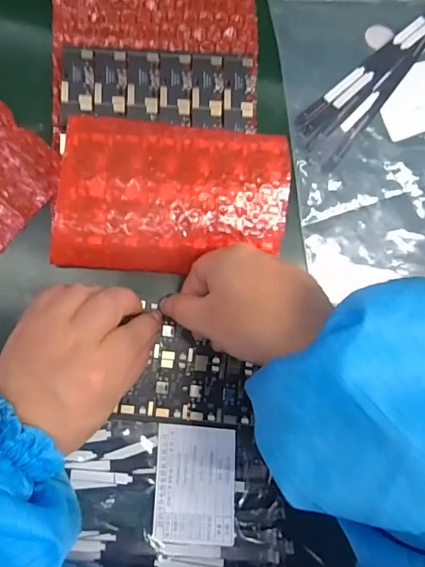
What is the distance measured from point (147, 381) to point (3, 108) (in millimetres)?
202

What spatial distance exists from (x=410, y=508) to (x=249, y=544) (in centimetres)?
13.5

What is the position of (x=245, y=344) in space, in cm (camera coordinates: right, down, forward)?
(1.5, 3.0, 23.3)

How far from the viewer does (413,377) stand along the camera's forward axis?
0.198 m

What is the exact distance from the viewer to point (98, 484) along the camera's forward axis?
27.8cm

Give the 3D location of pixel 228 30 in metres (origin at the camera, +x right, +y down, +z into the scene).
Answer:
(0.011, -0.180, 0.304)

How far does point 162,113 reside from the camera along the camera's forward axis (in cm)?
29.5

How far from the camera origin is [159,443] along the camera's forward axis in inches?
11.36

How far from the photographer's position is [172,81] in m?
0.295

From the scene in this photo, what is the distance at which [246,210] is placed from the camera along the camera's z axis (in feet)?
0.913

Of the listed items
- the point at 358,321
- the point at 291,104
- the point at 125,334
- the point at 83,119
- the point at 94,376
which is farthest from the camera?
the point at 291,104

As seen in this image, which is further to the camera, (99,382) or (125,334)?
(125,334)

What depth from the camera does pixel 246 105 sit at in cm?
30.8

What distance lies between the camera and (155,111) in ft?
0.965

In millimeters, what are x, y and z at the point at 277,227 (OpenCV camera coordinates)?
(40, -37, 288)

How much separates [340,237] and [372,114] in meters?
0.094

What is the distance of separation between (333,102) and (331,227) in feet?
0.296

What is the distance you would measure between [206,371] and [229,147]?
14.9 cm

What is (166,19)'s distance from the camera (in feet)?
0.965

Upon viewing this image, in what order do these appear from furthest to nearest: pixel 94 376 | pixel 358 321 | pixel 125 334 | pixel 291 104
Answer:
pixel 291 104 > pixel 125 334 > pixel 94 376 > pixel 358 321

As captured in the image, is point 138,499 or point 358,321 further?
point 138,499

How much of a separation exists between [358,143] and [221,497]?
0.847 ft

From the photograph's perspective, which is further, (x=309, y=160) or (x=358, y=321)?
(x=309, y=160)
